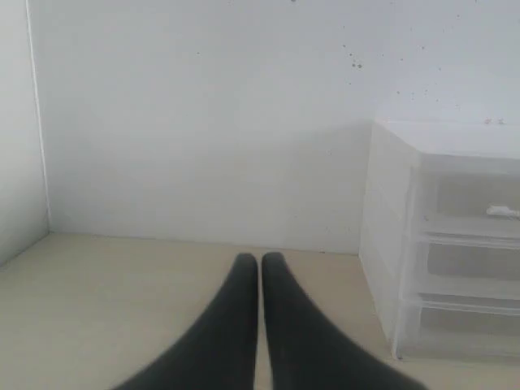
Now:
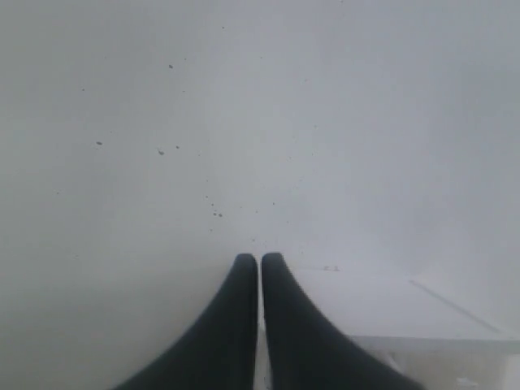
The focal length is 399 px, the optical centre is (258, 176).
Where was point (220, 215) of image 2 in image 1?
[360, 67]
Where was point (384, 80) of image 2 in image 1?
out of view
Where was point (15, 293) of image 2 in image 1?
[173, 152]
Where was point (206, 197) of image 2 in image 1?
[344, 46]
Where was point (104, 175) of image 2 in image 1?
[239, 30]
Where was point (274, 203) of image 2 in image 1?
[423, 47]
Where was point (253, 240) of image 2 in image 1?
[398, 93]
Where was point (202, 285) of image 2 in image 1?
[342, 144]
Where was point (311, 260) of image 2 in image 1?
[468, 113]
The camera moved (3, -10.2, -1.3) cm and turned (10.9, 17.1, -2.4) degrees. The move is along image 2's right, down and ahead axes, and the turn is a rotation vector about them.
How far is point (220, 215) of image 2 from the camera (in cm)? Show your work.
Same point in image 1: (360, 67)
Lens distortion: small
Corrected for the turn = (360, 67) rotated by (-10.9, -17.1, 2.4) degrees = (240, 150)
Disparity in y = 150 − 215 = -65 px
Pixels from centre = 150 − 176 = -26 px
Depth = (focal length × move down − pixels from centre × move ahead) / disparity = (399 × (-10.2) − (-26) × (-1.3)) / (-65) = (-4069.8 − 33.8) / (-65) = -4103.6 / (-65) = 63.1 cm
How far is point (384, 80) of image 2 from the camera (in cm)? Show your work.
Same point in image 1: out of view, so can't triangulate
Depth ≈ 62.4 cm
